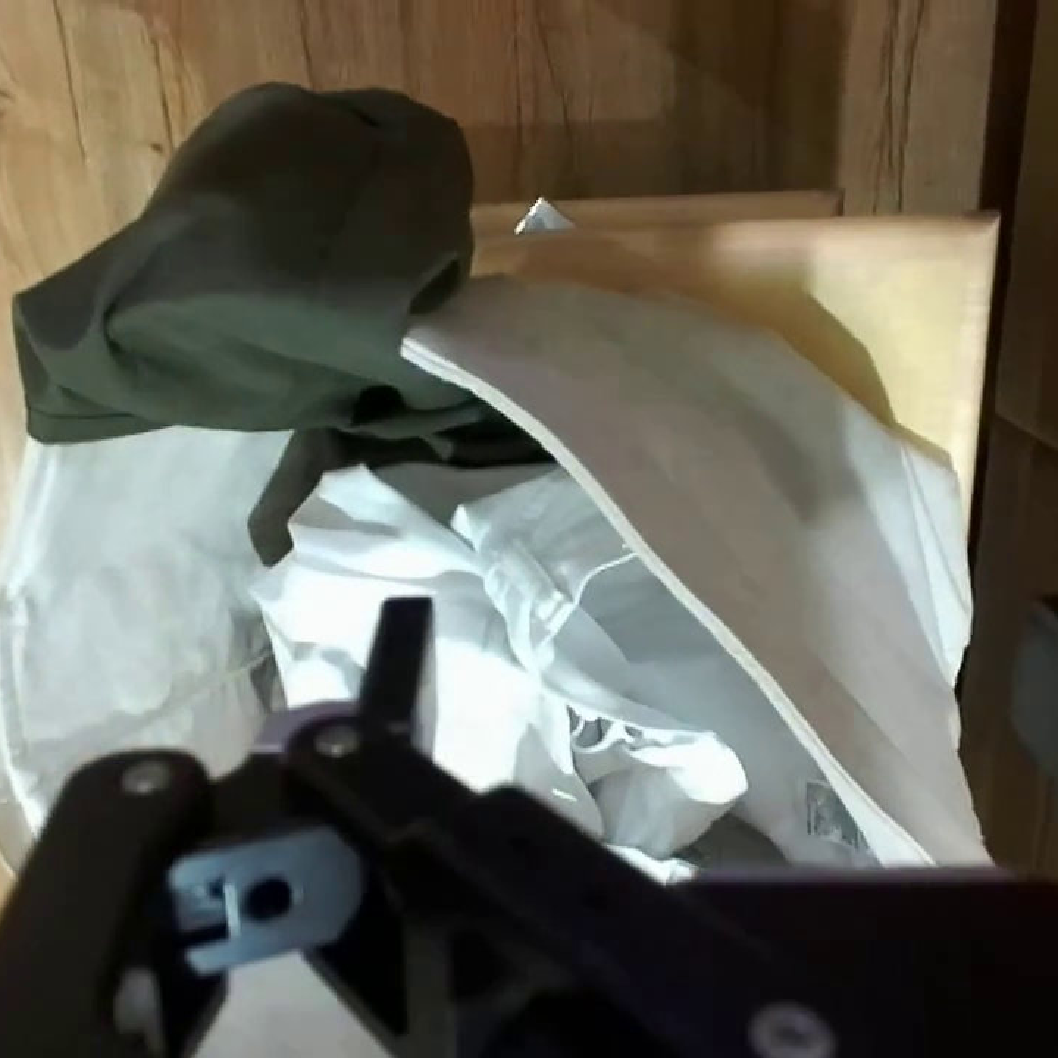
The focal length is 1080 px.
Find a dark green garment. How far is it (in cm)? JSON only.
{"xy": [221, 325], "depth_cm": 34.3}
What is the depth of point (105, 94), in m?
1.036
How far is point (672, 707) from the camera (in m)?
0.482
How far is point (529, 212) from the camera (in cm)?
92.3
